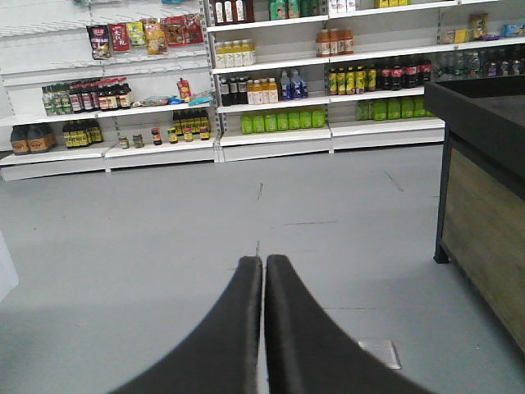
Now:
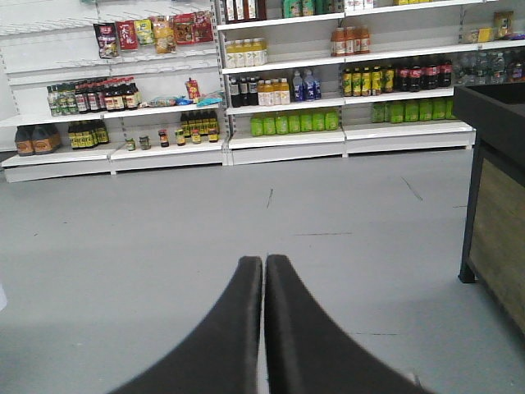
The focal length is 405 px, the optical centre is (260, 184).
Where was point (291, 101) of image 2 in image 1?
[279, 100]
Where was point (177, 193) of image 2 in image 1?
[171, 188]
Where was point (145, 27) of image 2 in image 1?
[137, 29]
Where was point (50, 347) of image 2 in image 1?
[56, 328]
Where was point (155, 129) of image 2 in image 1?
[148, 127]
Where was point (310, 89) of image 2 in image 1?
[297, 88]
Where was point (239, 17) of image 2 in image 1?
[228, 19]
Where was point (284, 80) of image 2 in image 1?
[272, 79]
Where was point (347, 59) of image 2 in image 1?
[332, 59]
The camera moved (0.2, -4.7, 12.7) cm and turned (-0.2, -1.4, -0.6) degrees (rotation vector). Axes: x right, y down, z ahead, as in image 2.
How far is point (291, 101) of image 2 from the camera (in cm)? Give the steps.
In image 1: (279, 100)
Lens distortion: small
Without the rotation = (279, 100) rotated by (0.2, 1.4, 0.6) degrees = (290, 99)
Shift in y = 99 - 101 = -2 px, too small to triangulate
Depth ~ 312.4 cm
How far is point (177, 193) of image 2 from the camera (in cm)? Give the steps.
In image 1: (171, 188)
Lens distortion: small
Without the rotation = (171, 188) rotated by (0.2, 1.4, 0.6) degrees = (181, 186)
Shift in y = 186 - 193 = -7 px, too small to triangulate
Depth ~ 273.9 cm
